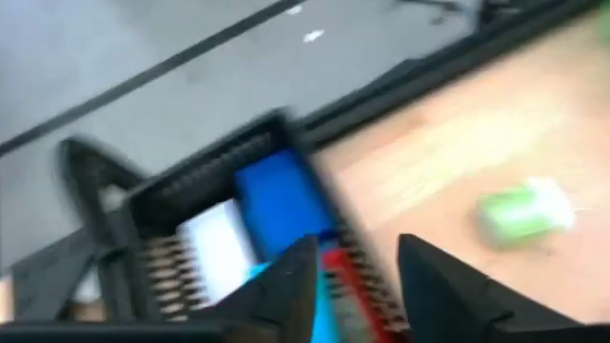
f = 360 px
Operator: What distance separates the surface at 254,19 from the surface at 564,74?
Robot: Approximately 1436 mm.
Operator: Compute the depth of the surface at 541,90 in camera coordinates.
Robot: Approximately 229 mm.
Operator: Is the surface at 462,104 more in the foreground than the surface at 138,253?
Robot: No.
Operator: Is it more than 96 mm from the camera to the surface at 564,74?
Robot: Yes.
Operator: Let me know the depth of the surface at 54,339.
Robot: Approximately 36 mm.
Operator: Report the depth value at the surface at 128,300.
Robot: Approximately 209 mm.
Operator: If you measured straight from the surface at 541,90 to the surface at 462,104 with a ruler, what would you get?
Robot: Approximately 52 mm.
